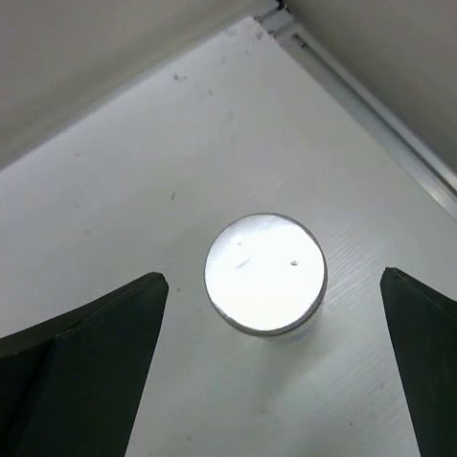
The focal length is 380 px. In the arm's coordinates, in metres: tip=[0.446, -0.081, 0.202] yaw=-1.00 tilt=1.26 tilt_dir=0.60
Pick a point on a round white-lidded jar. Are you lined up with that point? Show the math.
Round white-lidded jar: pixel (265, 265)
Going straight down, the gripper lands at: (280, 292)
Offset right in the image ≈ -0.006 m
Offset up in the image ≈ 0.012 m
Image right, in the arm's axes = (cos(yaw), sin(yaw)) = (cos(-1.00), sin(-1.00)) = (0.540, -0.841)
Image up, in the arm's axes = (-sin(yaw), cos(yaw)) = (0.841, 0.540)
Move = offset right * image right + offset up * image up = -0.006 * (0.540, -0.841) + 0.012 * (0.841, 0.540) = (0.007, 0.012) m
New position = tip + move = (0.446, -0.081) + (0.007, 0.012) = (0.453, -0.069) m
Length of the move = sqrt(0.007^2 + 0.012^2) = 0.014 m
Lined up (within 0.02 m)? 0.014 < 0.02, so yes
